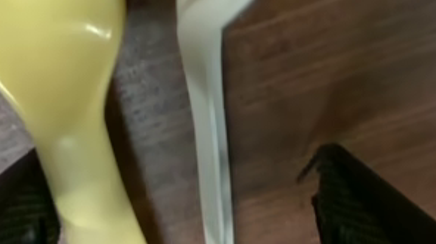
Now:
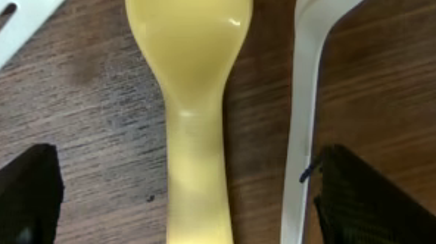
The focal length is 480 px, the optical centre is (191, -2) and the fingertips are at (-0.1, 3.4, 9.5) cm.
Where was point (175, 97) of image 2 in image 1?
[42, 126]
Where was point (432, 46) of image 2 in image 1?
[368, 33]
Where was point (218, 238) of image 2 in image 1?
out of view
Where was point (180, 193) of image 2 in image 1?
[75, 229]
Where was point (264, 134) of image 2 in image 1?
[173, 144]
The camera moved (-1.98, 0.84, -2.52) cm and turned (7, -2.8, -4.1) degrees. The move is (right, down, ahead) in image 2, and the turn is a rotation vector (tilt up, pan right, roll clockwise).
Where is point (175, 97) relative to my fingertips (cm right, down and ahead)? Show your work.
Same point in image 1: (42, 126)
Lens distortion: small
Corrected for the turn = (42, 126) rotated by (-7, 2.8, 4.1) degrees = (51, 178)
Shift in x = 51 - 175 = -124 px
Pixels from centre = 51 - 191 = -140 px
Depth = (focal length × move right - pixels from centre × move ahead) / shift = (480 × (-1.98) - (-140) × (-2.52)) / (-124) = (-950.4 - 352.8) / (-124) = -1303.2 / (-124) = 10.5 cm
Right of the camera = (x - centre x) × depth / focal length = (175 - 191) × 10.5 / 480 = -0.3 cm
Down from the camera = (y - centre y) × depth / focal length = (97 - (-2)) × 10.5 / 480 = 2.2 cm
Offset = (right, down, depth) - fingertips = (-0.3, 2.2, 10.5) - (-0.1, 3.4, 9.5) = (-0.2, -1.2, 1.0) cm
Would closing now pinch that exact spot? maybe
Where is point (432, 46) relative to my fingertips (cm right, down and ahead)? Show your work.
Same point in image 1: (368, 33)
Lens distortion: small
Corrected for the turn = (368, 33) rotated by (-7, 2.8, 4.1) degrees = (393, 108)
Shift in y = 108 - 46 = 62 px
Pixels from centre = 108 - (-2) = 110 px
Depth = (focal length × move down - pixels from centre × move ahead) / shift = (480 × 0.84 - 110 × (-2.52)) / 62 = (403.2 - (-277.2)) / 62 = 680.4 / 62 = 11.0 cm
Right of the camera = (x - centre x) × depth / focal length = (432 - 191) × 11.0 / 480 = 5.5 cm
Down from the camera = (y - centre y) × depth / focal length = (46 - (-2)) × 11.0 / 480 = 1.1 cm
Offset = (right, down, depth) - fingertips = (5.5, 1.1, 11.0) - (-0.1, 3.4, 9.5) = (5.6, -2.3, 1.5) cm
Would closing now pinch that exact spot? no
